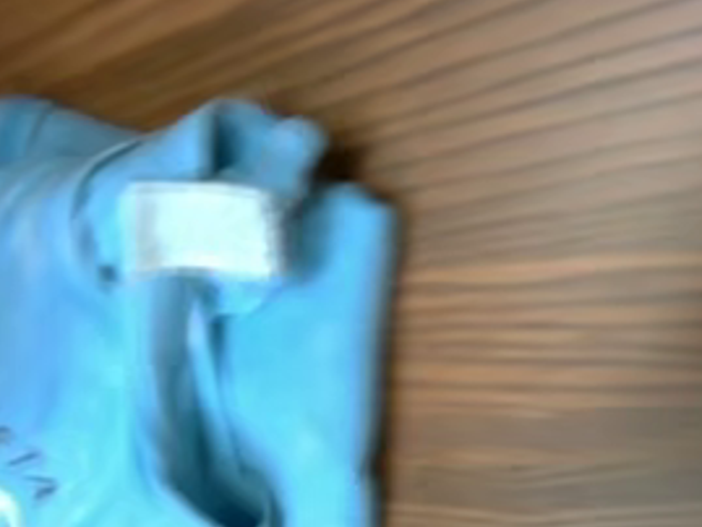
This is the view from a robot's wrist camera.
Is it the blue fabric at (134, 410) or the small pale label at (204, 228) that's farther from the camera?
blue fabric
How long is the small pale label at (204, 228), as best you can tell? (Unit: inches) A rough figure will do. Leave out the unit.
2
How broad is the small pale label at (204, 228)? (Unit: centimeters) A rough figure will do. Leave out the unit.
3
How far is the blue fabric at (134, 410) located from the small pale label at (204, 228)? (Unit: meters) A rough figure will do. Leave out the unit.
0.08
